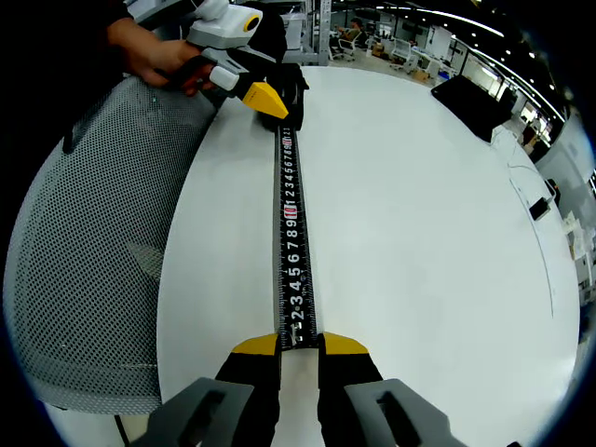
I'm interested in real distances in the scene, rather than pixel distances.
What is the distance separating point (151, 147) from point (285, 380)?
0.919ft

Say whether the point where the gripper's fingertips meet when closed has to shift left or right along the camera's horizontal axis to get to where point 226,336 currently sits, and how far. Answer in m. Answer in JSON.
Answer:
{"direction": "left", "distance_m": 0.058}

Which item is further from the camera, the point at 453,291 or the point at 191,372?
the point at 453,291

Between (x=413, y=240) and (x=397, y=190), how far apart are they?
5.8 cm

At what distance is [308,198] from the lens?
179 mm

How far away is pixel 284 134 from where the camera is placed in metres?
0.212

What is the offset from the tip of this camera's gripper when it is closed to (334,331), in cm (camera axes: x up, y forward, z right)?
(-0.6, 0.3, 2.1)

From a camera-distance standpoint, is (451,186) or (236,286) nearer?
(236,286)

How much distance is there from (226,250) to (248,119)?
8.18 inches

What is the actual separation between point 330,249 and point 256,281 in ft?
0.208

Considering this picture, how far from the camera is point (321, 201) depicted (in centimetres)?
17.8

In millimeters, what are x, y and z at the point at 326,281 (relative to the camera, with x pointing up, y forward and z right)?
(-34, 146, 20)

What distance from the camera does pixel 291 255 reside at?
5.64 inches

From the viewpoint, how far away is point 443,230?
0.542ft

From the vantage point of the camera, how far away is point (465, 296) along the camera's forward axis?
13.4cm

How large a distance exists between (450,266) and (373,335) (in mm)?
102

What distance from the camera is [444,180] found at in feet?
0.648

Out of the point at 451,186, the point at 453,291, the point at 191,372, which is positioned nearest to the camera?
the point at 191,372

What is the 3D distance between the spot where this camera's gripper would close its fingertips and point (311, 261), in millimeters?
51

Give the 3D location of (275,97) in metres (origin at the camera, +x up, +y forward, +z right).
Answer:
(0.145, 0.167, -0.026)

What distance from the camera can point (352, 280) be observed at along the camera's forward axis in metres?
0.146

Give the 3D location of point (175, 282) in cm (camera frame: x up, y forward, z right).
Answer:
(-4.0, 14.3, -10.8)

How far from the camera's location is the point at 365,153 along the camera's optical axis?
21.1cm

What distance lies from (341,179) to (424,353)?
0.592 ft

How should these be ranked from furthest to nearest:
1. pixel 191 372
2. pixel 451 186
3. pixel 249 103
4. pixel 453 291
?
pixel 451 186, pixel 249 103, pixel 453 291, pixel 191 372

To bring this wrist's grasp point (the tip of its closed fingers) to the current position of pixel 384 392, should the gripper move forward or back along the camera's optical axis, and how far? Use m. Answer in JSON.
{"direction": "back", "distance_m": 0.081}

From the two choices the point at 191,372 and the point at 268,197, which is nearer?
the point at 191,372
